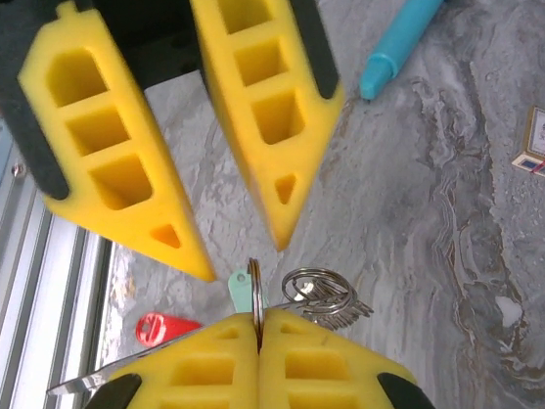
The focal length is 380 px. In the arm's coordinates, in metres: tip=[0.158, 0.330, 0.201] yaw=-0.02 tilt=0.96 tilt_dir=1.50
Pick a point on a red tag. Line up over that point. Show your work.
Red tag: at (163, 328)
Where the gripper would land: (242, 377)
Gap right in the image ≈ -0.054 m
Gap up in the image ≈ 0.031 m
Image right, in the arm's axes = (cos(yaw), sin(yaw)) = (cos(-0.02), sin(-0.02)) = (1.000, -0.020)
Image up, in the arm's axes = (-sin(yaw), cos(yaw)) = (0.020, 1.000)
Move = gap right × image right + gap up × image up = -0.054 × (1.000, -0.020) + 0.031 × (0.020, 1.000) = (-0.053, 0.032) m
Target = tip + move = (0.158, 0.330) + (-0.053, 0.032) = (0.105, 0.362) m
Length of the move = √((-0.053)² + 0.032²) = 0.062 m
Lined up already (within 0.02 m)? 0.062 ≥ 0.02, so no
